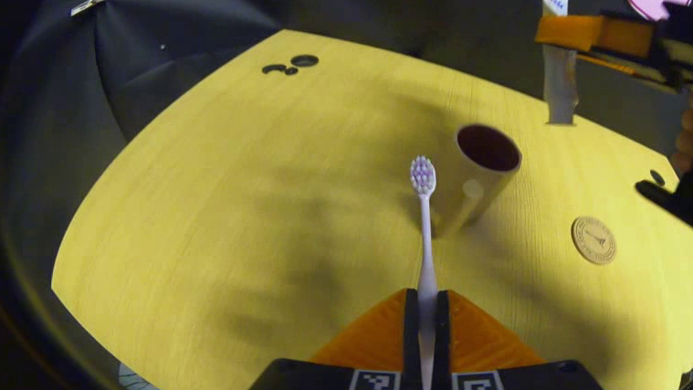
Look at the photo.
[INFO] farther one between the empty cup at (477, 184) and the point at (382, 253): The point at (382, 253)
[INFO] real distance the coaster at (593, 239) to the empty cup at (477, 184): 250 millimetres
[INFO] shallower of the point at (530, 26) and the coaster at (593, 239): The coaster at (593, 239)
[INFO] the point at (414, 131) depth estimate: 411 millimetres
